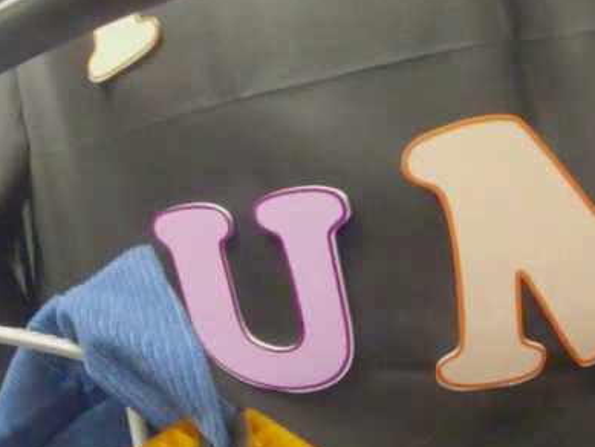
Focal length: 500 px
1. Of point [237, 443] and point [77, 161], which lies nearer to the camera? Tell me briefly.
Looks like point [237, 443].
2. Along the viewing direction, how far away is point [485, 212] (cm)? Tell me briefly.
44.4cm from the camera.
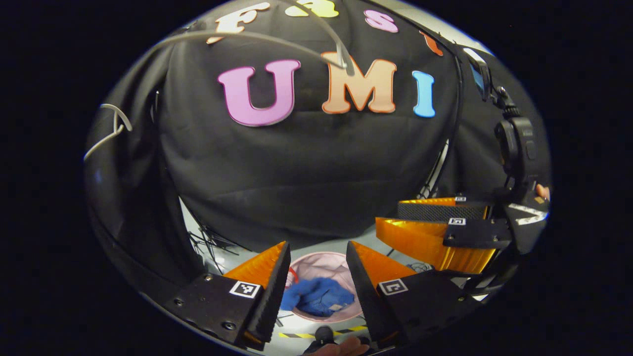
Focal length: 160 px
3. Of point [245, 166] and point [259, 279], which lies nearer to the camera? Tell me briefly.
Looks like point [259, 279].
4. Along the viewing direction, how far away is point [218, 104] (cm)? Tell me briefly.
42.4cm from the camera.
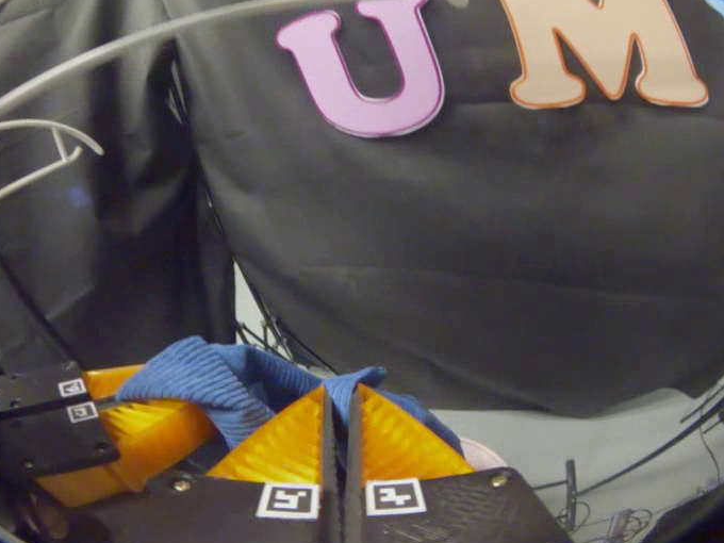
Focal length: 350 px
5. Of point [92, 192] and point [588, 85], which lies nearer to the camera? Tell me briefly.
Looks like point [588, 85].
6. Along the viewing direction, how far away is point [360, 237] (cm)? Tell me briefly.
70.2cm from the camera.
